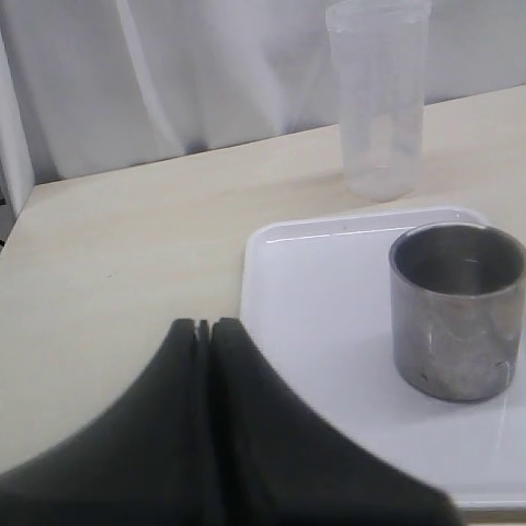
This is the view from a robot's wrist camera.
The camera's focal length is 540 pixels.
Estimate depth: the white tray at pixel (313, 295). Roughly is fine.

41 centimeters.

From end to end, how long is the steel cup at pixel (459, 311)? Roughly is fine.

About 10 centimeters.

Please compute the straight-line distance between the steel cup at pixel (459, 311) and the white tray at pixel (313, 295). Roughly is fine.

Somewhere around 14 centimeters.

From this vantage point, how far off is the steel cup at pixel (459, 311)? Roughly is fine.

I'd say 28 centimeters.

